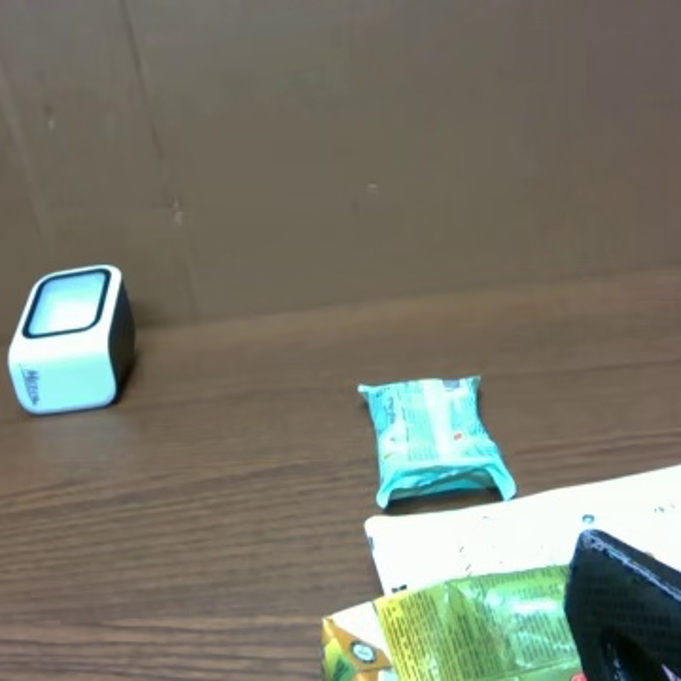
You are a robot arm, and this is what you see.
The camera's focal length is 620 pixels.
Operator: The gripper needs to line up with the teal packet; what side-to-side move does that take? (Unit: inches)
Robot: 3.9in to the right.
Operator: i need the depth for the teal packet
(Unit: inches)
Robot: 14.1in.
